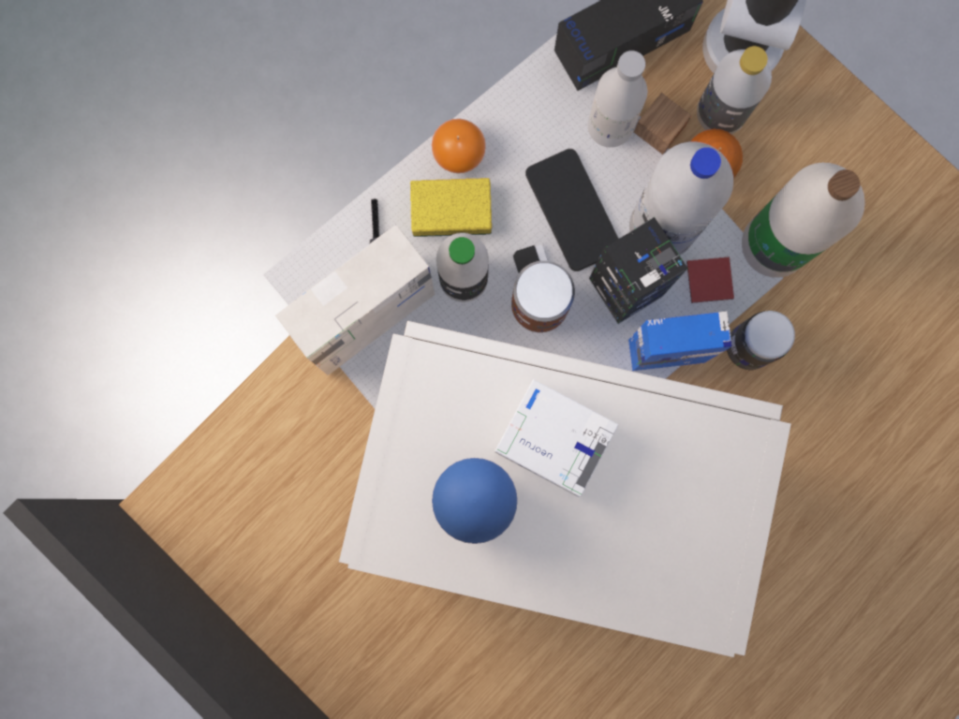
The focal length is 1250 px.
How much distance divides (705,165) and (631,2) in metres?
0.34

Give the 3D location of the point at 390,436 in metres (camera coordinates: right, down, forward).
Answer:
(-0.080, 0.069, 1.108)

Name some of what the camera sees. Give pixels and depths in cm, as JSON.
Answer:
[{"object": "bottle", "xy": [618, 101], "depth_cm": 146.8}, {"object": "box", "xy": [556, 438], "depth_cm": 107.9}]

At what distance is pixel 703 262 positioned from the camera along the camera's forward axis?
1.60 metres

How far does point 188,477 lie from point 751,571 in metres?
0.78

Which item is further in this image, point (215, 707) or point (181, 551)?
point (181, 551)

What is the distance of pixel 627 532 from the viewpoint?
109.9 centimetres

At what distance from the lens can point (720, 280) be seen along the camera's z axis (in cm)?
159.9

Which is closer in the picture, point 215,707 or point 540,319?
point 215,707

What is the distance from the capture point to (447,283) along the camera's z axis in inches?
58.92

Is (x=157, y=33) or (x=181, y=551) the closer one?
(x=181, y=551)

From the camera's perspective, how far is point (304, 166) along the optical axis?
8.093 feet

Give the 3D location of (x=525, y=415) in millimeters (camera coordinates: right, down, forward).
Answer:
(40, 48, 1082)

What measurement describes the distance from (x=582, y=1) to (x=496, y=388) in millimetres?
1591

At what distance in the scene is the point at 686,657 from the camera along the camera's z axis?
61.16 inches

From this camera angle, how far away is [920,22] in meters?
2.50

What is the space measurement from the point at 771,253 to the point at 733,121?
0.600ft

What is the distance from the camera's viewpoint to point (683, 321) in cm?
142.5
